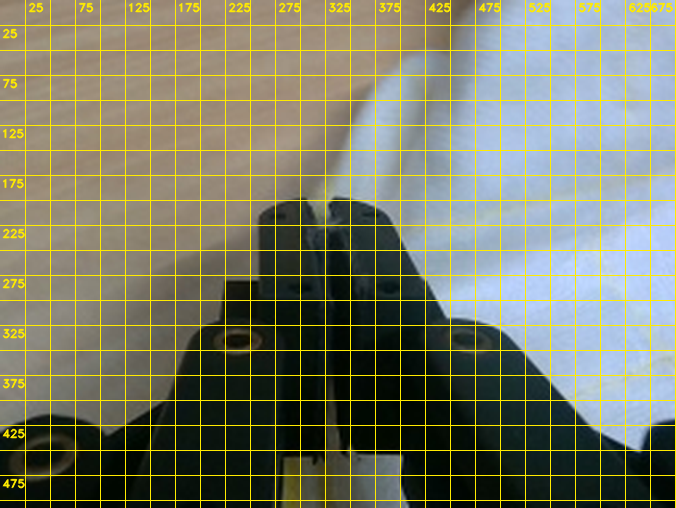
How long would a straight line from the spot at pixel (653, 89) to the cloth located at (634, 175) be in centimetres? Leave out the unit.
2.9
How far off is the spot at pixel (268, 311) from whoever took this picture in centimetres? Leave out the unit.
7.7
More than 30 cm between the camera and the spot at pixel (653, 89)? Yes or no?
No.
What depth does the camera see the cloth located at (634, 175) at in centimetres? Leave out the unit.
13.8
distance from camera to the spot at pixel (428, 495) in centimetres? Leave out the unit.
7.1
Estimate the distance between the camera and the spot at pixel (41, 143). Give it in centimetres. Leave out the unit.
13.0
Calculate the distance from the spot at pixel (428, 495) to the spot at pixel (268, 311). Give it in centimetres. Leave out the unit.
2.9
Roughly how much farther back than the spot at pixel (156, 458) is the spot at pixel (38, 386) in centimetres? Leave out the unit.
5.3
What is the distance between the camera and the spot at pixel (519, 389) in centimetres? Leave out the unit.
6.6
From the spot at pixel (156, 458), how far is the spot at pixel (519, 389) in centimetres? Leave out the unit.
3.9
